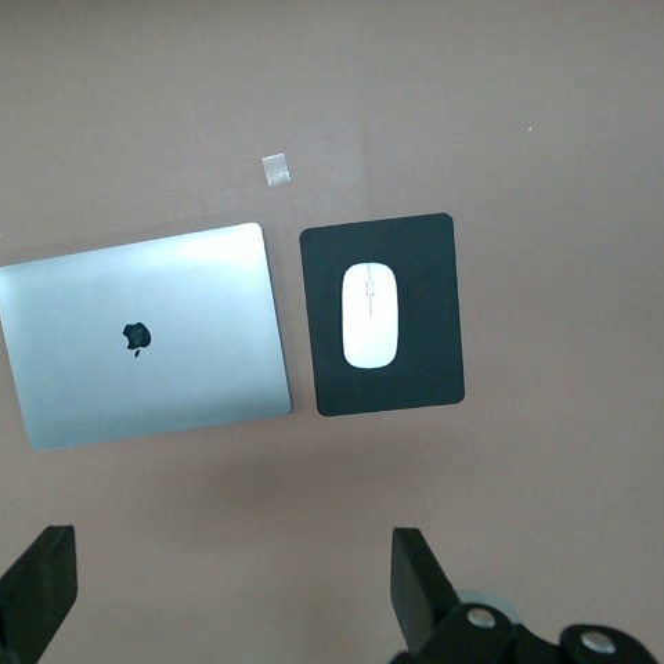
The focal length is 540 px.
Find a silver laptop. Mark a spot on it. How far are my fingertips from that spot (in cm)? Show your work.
Where the fingertips would meet: at (234, 540), depth ≈ 16.4 cm
Silver laptop: at (145, 338), depth ≈ 58.3 cm
Forward = object depth − fingertip depth = 58.3 − 16.4 = 41.9 cm
Right of the fingertips ≈ -12.3 cm
Down from the fingertips ≈ -6.2 cm
Straight-line distance = √(forward² + right² + down²) = √(41.9² + (-12.3)² + (-6.2)²) = 44.1 cm
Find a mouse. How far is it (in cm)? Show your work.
Pixel: (370, 303)
Edges: (370, 263), (370, 368)
Size in the image = 368 − 263 = 105 px
Physical size ≈ 11.4 cm
Distance = focal length × physical size ÷ size in the image = 540 × 11.4 ÷ 105 = 58.6 cm
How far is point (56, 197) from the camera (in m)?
0.58
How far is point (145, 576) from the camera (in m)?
0.63
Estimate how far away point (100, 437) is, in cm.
60.3
